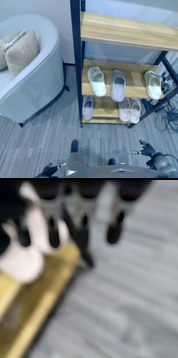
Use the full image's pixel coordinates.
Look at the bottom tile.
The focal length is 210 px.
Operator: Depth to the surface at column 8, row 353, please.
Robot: 76.9 centimetres
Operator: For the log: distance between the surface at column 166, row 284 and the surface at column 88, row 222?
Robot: 63.4 centimetres
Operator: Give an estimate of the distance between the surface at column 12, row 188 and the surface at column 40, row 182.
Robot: 3.8 centimetres
